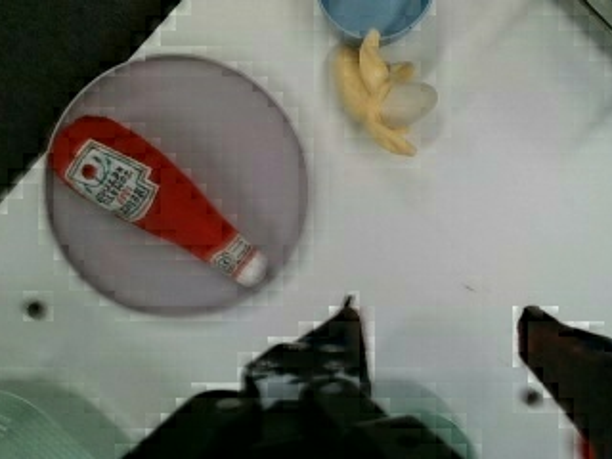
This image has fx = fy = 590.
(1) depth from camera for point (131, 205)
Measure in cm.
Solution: 54.3 centimetres
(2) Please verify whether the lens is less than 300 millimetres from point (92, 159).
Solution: No
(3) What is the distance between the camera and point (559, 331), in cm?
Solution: 14.6 centimetres
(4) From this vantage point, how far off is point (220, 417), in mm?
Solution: 111 millimetres
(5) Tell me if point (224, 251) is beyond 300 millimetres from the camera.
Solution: Yes
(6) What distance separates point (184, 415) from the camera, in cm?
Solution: 10.9 centimetres
